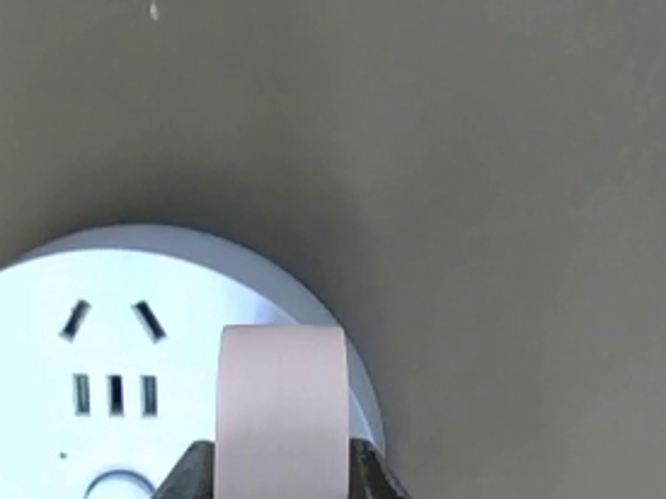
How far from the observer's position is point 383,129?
187 millimetres

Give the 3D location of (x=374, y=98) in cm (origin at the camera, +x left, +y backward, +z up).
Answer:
(-0.8, -18.6, 2.9)

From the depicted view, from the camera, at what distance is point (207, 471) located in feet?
0.397

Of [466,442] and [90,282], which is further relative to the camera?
[466,442]

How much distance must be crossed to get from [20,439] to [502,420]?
0.318 ft

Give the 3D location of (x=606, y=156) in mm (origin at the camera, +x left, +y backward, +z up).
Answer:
(-52, -184, 17)

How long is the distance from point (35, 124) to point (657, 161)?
0.402 feet

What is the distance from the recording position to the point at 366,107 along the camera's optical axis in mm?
186

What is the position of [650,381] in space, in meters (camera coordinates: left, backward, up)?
(-0.064, -0.192, -0.027)

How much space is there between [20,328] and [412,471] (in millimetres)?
87

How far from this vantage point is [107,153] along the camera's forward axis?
0.633 feet

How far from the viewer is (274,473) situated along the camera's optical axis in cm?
11.2

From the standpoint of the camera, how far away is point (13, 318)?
0.171m

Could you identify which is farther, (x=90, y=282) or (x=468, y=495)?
(x=468, y=495)

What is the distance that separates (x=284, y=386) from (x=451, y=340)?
84 millimetres

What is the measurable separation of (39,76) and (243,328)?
94mm

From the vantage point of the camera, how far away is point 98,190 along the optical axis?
195 mm

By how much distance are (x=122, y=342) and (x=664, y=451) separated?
0.113m

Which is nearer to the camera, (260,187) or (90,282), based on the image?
(90,282)

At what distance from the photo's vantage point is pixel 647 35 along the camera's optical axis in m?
0.179

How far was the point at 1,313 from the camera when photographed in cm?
17.1
